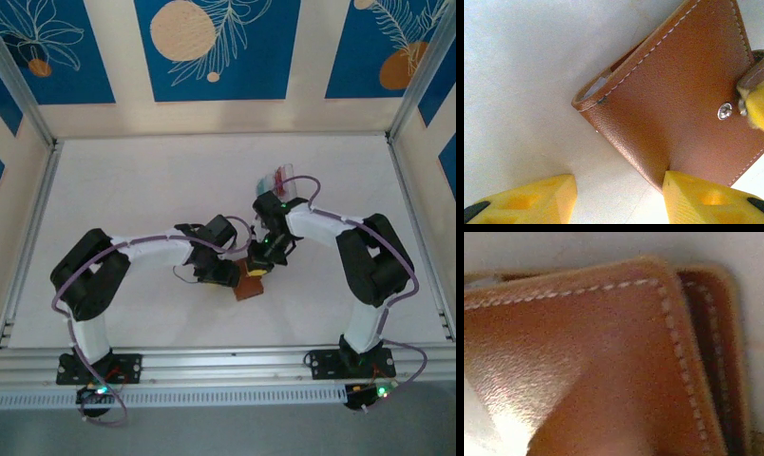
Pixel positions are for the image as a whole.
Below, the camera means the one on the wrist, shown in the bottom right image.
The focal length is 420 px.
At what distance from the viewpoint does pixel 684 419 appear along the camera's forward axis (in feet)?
0.273

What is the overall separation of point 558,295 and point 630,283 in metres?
0.016

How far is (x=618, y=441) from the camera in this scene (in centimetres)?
9.8

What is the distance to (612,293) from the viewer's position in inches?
2.97

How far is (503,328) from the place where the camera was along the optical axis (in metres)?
0.095

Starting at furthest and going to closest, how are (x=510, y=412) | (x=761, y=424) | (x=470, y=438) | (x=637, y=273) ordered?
(x=470, y=438) → (x=510, y=412) → (x=761, y=424) → (x=637, y=273)

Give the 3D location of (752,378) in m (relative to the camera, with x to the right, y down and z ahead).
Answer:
(0.029, 0.007, 0.087)

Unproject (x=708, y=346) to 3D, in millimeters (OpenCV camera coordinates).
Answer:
(18, 1, 81)

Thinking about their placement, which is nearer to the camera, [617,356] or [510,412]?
[617,356]

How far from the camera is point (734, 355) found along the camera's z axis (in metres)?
0.080

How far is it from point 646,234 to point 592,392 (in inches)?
1.39

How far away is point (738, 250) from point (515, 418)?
0.074m

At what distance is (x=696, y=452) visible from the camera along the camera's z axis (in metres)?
0.086

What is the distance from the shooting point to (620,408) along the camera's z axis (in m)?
0.091

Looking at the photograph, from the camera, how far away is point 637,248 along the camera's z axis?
0.085 metres

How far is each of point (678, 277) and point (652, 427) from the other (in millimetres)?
33

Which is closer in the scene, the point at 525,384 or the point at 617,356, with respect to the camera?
the point at 617,356
